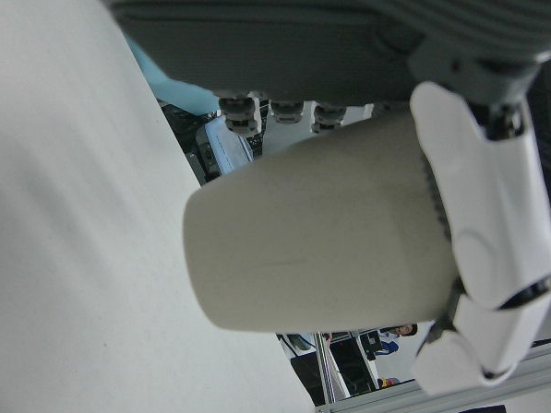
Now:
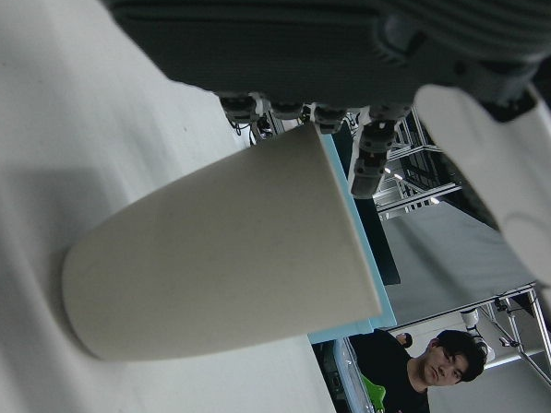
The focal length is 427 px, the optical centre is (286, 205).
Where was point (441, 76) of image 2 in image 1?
on the gripper
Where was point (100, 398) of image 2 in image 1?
out of view
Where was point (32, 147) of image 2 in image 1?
out of view
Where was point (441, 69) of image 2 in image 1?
on the gripper
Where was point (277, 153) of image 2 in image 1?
moved
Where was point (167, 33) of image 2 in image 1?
on the gripper
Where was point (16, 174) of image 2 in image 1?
out of view
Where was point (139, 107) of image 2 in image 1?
out of view
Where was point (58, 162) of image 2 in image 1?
out of view
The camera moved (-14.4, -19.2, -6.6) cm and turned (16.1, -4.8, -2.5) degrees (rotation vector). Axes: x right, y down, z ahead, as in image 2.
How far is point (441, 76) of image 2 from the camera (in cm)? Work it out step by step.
Same point in image 1: it moves with the camera, so can't triangulate
Depth by eye ≈ 7.5 cm
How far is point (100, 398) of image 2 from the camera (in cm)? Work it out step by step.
Same point in image 1: out of view, so can't triangulate
Depth by eye ≈ 15.9 cm
